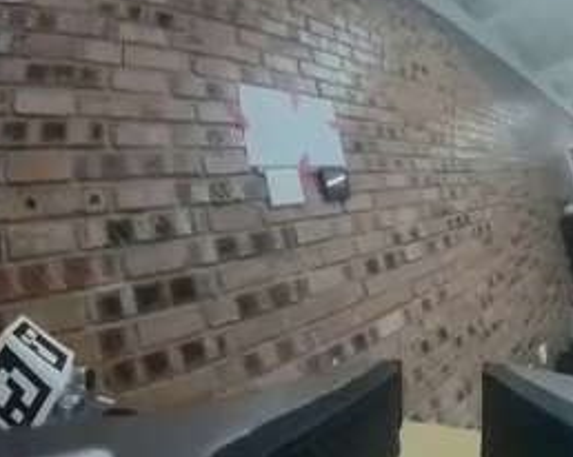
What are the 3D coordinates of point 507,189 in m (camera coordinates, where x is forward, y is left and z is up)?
(1.551, -1.182, 0.207)

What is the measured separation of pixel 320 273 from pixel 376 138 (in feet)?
1.66

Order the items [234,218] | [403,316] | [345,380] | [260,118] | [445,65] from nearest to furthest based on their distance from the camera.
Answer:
[345,380]
[234,218]
[260,118]
[403,316]
[445,65]

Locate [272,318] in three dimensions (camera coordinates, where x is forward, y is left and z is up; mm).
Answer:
(764, 37, -194)

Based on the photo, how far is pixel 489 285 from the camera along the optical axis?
124.1cm

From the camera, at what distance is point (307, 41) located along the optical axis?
38.84 inches

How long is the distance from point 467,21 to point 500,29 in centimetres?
93.8

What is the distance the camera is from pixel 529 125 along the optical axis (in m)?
2.08

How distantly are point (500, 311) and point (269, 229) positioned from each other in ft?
3.58

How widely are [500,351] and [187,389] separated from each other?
1.19 meters

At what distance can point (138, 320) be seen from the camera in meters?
0.64

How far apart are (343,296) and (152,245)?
0.46 m

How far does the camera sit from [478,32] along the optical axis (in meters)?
1.90

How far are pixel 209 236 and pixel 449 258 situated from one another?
84.2 centimetres

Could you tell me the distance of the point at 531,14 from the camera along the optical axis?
2.05 metres

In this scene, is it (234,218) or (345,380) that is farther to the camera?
(234,218)

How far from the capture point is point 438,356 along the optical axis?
0.99 meters

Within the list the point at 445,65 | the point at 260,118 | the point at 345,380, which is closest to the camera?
the point at 345,380

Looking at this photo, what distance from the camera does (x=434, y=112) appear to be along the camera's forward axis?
1301 millimetres

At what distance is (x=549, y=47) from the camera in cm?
252.0

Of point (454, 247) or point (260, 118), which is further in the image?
point (454, 247)

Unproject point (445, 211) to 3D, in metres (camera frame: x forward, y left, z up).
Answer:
(1.181, -0.591, 0.059)
